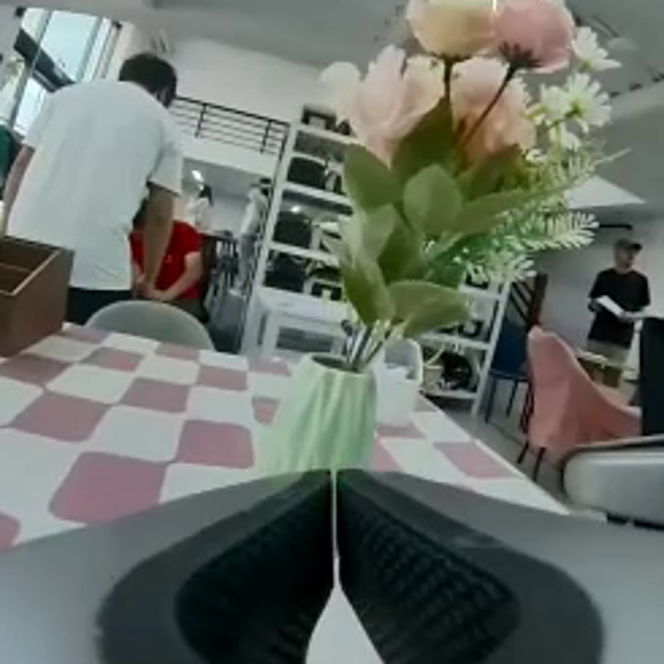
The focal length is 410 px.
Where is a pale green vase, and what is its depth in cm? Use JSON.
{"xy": [326, 418], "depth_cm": 17.9}
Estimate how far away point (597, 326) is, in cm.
310.6
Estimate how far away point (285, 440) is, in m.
0.185
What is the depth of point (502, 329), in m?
3.371
